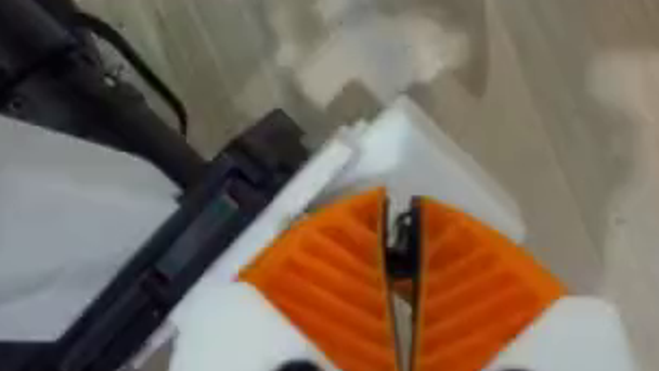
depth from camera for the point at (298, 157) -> 234 mm.
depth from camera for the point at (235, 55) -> 404 mm.
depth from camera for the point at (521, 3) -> 371 mm.
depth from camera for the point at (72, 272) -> 209 mm.
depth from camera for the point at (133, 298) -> 223 mm.
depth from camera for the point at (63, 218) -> 193 mm.
